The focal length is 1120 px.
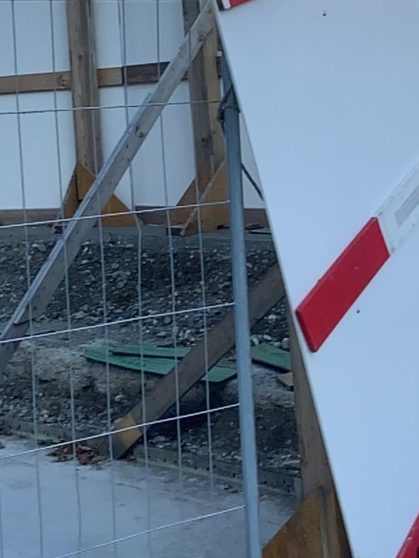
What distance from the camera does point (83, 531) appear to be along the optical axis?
15.0ft

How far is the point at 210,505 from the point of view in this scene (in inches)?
190

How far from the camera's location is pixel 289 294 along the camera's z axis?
324 cm

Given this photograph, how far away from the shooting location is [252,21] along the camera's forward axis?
3085 millimetres

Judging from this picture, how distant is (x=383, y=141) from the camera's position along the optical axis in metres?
3.68

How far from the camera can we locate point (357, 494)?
141 inches

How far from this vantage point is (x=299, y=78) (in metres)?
3.28
